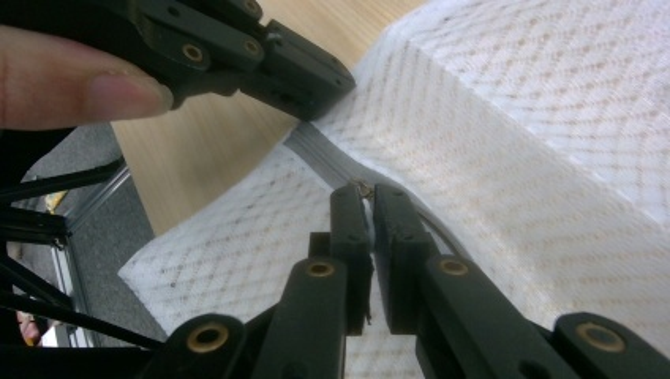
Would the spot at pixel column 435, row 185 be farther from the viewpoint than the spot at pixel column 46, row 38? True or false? true
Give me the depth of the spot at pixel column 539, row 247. 4.3 inches
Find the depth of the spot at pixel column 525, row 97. 4.8 inches
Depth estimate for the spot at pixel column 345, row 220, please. 3.3 inches
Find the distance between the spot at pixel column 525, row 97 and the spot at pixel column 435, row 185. 1.7 inches
